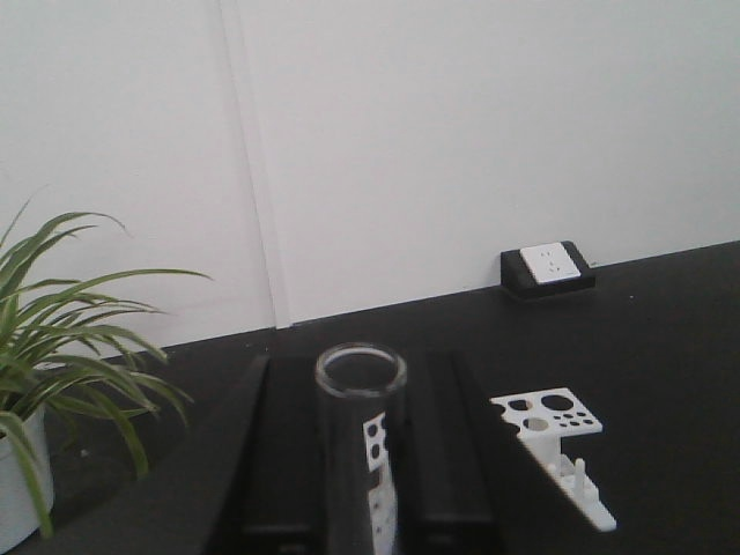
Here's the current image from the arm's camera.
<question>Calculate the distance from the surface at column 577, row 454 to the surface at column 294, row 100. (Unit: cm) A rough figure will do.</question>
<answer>64 centimeters.</answer>
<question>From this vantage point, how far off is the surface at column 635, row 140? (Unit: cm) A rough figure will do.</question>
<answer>108 centimeters.</answer>
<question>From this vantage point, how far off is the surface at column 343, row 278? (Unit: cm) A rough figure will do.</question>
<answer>103 centimeters.</answer>
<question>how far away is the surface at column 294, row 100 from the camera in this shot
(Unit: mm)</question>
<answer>913 millimeters.</answer>
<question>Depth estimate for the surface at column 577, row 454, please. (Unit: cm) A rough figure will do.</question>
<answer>63 centimeters.</answer>
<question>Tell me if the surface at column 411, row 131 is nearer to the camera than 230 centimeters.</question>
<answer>Yes.</answer>
